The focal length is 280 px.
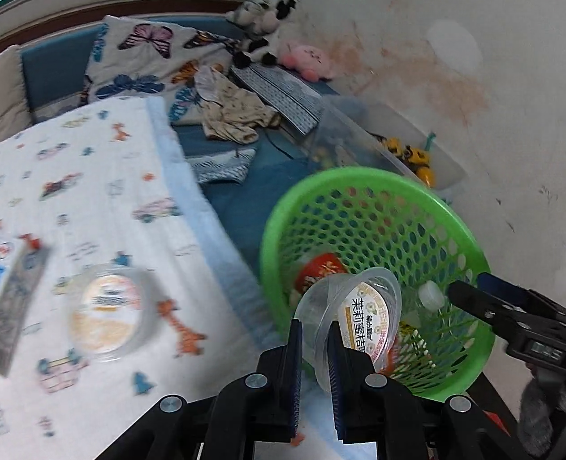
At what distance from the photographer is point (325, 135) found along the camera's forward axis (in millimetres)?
771

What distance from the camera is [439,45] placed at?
62.6cm

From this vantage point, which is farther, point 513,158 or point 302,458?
point 513,158

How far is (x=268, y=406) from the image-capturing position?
0.214ft

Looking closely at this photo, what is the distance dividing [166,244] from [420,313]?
0.31m

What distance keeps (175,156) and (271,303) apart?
8.47 inches

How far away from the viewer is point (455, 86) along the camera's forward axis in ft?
2.11

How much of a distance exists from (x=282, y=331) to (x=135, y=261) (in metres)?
0.14

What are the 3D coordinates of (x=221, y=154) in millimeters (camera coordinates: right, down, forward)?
(-189, -230, 803)

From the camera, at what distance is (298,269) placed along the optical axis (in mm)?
376

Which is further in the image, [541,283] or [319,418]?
[541,283]

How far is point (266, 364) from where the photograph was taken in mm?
84

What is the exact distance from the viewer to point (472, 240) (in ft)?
0.93

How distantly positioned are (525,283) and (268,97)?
1112 millimetres

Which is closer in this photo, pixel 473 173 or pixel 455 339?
pixel 455 339

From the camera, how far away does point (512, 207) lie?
614 millimetres

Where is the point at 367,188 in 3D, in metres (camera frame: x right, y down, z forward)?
(0.103, -0.052, 0.327)

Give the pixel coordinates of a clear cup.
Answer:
(348, 313)
